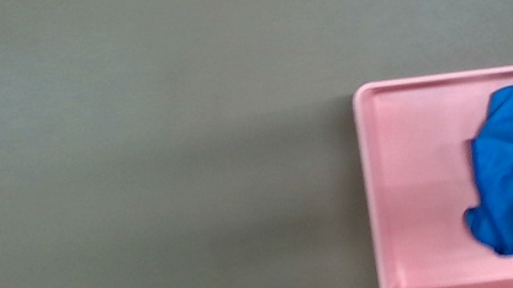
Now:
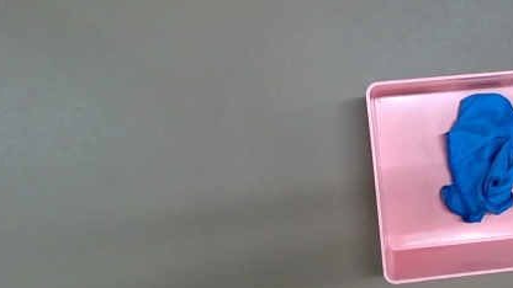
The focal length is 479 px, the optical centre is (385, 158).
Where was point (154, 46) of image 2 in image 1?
[76, 34]
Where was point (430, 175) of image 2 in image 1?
[451, 194]
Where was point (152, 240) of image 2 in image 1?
[101, 281]
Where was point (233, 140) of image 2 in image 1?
[190, 156]
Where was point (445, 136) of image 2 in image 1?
[471, 143]
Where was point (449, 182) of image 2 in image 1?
[476, 204]
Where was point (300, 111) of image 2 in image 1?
[274, 114]
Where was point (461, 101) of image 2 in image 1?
[493, 95]
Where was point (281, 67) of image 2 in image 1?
[246, 56]
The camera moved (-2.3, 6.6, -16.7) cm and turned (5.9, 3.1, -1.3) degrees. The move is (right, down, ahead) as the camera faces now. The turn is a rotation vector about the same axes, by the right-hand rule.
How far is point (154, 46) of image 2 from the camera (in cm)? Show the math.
Same point in image 1: (76, 34)
Lens distortion: small
With the camera's turn undone = (76, 34) rotated by (-5.9, -3.1, 1.3) degrees = (48, 75)
Parallax in x = 48 - 154 = -106 px
Pixels from centre = 48 - 385 = -337 px
Depth = (focal length * move right - pixels from centre * move ahead) / parallax = (479 * (-2.3) - (-337) * (-16.7)) / (-106) = (-1101.7 - 5627.9) / (-106) = -6729.6 / (-106) = 63.5 cm
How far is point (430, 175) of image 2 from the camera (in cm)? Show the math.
Same point in image 1: (451, 194)
Lens distortion: small
With the camera's turn undone = (451, 194) rotated by (-5.9, -3.1, 1.3) degrees = (424, 245)
Parallax in y = 245 - 175 = 70 px
Pixels from centre = 245 - 158 = 87 px
Depth = (focal length * move down - pixels from centre * move ahead) / parallax = (479 * 6.6 - 87 * (-16.7)) / 70 = (3161.4 - (-1452.9)) / 70 = 4614.3 / 70 = 65.9 cm
